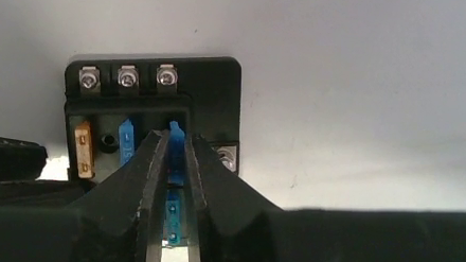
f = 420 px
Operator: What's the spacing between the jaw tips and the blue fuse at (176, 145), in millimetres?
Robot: 7 mm, roughly.
